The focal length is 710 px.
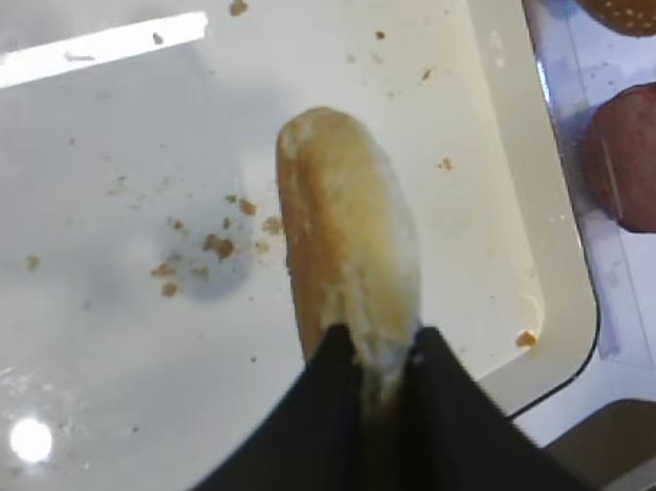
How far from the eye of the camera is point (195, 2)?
0.821 ft

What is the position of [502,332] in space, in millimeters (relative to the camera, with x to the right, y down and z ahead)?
(79, 40, 318)

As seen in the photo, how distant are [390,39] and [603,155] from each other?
10.7 cm

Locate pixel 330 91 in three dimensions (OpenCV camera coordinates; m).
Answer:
(0.001, -0.060, 0.274)

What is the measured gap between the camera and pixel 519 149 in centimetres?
30.8

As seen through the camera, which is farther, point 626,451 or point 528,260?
point 626,451

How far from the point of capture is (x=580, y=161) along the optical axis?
1.039 ft

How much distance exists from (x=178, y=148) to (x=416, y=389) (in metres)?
0.176

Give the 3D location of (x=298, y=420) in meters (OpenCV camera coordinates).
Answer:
(-0.003, 0.021, 0.087)

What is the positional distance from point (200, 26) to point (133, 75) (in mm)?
30

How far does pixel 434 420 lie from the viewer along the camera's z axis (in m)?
0.086

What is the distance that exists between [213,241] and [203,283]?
15mm

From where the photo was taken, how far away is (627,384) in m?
0.358

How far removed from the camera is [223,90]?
25.6 cm

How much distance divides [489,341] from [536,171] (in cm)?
7.9

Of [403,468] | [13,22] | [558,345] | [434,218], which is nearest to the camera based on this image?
[403,468]

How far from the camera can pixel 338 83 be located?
0.904 ft

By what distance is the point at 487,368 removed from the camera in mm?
315

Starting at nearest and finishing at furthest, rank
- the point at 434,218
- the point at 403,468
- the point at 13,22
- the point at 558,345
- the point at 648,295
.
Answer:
the point at 403,468 → the point at 13,22 → the point at 434,218 → the point at 558,345 → the point at 648,295

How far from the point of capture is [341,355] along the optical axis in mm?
104

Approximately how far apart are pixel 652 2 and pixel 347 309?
22.4 cm

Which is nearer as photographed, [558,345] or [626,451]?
[558,345]

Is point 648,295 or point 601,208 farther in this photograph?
point 648,295
